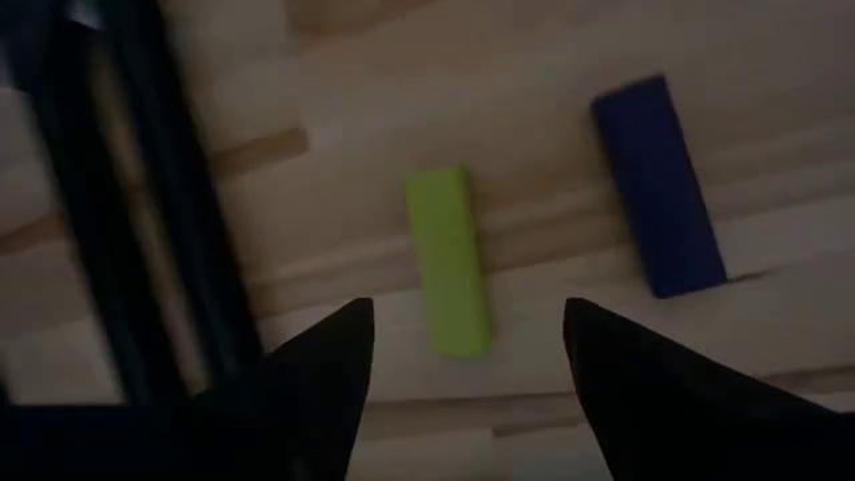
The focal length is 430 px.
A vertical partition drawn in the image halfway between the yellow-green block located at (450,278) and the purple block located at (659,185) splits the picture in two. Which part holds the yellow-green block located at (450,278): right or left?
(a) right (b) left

(b)

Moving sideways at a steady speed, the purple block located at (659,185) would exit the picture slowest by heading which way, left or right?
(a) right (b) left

(b)

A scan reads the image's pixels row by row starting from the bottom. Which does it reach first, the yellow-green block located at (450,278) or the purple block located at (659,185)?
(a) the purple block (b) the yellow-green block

(b)

